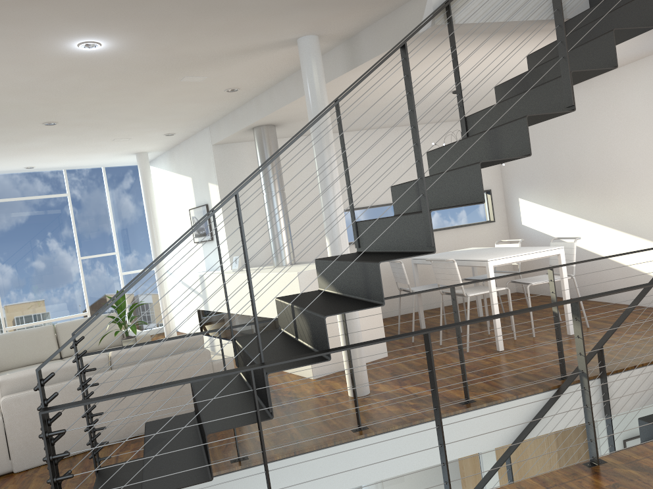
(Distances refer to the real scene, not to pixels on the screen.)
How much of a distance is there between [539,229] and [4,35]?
558 cm

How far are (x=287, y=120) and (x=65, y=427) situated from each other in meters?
3.27

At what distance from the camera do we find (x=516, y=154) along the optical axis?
252 cm

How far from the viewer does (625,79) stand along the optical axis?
5271 millimetres

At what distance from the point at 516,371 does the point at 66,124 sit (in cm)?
432

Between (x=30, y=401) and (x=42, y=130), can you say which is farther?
(x=42, y=130)

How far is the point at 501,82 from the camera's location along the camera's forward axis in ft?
17.1

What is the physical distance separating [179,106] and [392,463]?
11.7ft

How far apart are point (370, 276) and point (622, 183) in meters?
4.11

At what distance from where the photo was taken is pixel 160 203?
26.3ft

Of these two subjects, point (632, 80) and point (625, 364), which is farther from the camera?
point (632, 80)

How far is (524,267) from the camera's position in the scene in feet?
23.3

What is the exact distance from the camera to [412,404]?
11.7 ft

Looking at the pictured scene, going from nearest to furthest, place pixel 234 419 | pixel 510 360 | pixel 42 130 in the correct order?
pixel 234 419 < pixel 510 360 < pixel 42 130

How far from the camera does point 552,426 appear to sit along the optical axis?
11.6ft

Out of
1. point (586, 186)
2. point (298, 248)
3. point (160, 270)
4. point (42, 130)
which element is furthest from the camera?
point (160, 270)

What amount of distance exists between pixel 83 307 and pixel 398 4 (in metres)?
6.10

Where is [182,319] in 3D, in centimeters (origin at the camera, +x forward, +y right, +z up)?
(795, -198, -103)

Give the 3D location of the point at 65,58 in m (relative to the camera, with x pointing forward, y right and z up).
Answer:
(3.58, -1.59, 1.13)

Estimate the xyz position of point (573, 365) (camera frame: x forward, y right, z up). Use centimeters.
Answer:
(389, 165, -81)

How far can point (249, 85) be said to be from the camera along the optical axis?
4.83 m

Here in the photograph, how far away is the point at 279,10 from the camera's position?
332 centimetres

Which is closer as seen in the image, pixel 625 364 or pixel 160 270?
pixel 625 364
